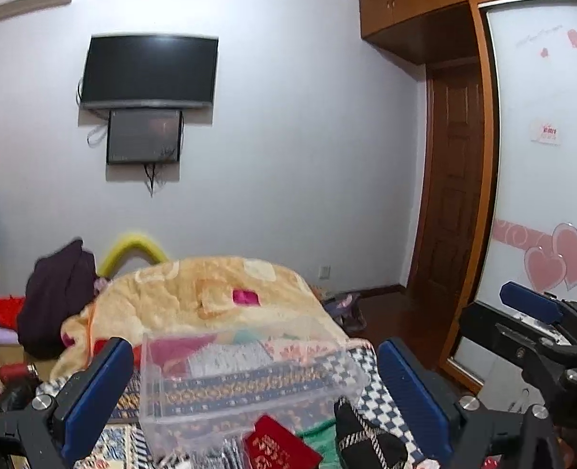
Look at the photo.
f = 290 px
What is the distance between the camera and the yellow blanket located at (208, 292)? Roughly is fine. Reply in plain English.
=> 0.9 meters, roughly.
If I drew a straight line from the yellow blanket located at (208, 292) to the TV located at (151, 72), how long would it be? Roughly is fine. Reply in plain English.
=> Roughly 1.2 meters in a straight line.
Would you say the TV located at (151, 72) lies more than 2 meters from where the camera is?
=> no
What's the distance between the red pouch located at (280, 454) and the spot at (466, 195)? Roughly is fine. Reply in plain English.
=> approx 2.2 meters
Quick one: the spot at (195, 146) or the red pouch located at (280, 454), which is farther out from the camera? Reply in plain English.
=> It would be the spot at (195, 146).
